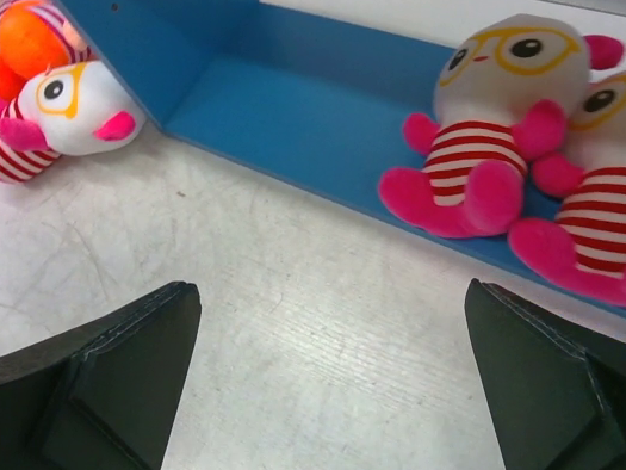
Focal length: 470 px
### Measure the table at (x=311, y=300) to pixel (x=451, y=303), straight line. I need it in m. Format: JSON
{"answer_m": 0.114}

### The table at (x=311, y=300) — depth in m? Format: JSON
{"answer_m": 0.395}

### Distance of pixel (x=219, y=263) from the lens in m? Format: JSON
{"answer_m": 0.429}

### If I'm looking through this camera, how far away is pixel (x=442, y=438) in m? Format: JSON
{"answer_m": 0.331}

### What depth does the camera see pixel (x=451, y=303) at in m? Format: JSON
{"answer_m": 0.369}

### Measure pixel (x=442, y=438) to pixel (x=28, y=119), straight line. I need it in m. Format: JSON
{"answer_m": 0.465}

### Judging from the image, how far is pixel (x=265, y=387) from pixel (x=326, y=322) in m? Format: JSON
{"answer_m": 0.069}

